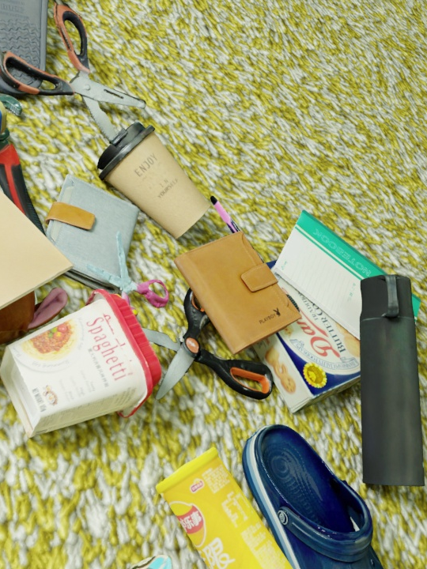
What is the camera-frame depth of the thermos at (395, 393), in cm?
84.7
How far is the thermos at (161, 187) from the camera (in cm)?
90.3
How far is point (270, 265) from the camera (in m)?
0.895
